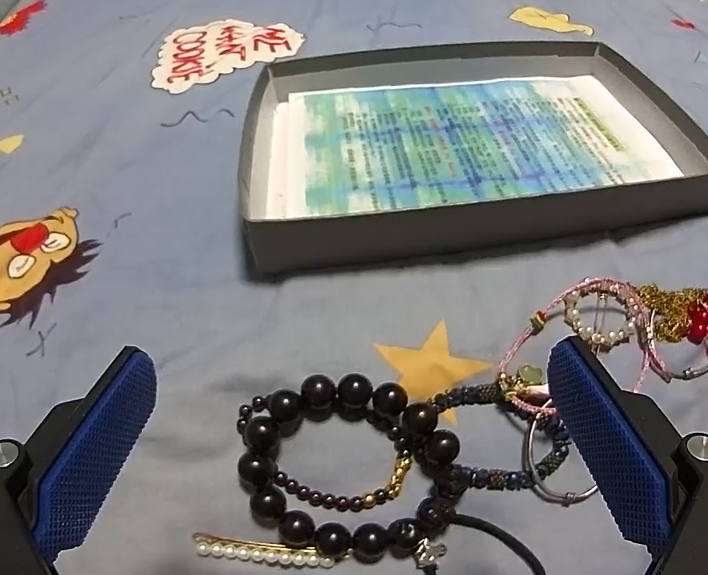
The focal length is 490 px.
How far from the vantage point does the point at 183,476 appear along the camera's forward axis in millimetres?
190

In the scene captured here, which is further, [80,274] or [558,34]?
[558,34]

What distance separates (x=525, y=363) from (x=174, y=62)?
0.406 meters

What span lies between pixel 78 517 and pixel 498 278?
8.50 inches

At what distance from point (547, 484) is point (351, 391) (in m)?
0.095

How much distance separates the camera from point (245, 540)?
180mm

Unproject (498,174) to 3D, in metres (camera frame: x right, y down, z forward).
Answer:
(0.092, -0.070, 0.296)

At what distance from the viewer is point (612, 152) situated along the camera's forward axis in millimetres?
304

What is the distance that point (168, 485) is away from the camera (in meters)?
0.187

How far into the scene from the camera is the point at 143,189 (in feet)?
0.985

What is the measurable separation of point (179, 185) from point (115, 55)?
10.17 inches

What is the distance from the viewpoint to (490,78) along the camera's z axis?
369mm

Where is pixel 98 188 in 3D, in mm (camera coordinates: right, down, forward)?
(-180, -64, 304)

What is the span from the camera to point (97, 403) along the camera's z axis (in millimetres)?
85

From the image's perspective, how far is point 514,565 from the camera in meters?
0.169

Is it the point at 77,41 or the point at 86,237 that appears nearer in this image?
the point at 86,237

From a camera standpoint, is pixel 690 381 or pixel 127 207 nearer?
pixel 690 381

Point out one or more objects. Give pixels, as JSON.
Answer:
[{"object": "dark beaded bracelet", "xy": [348, 462]}]
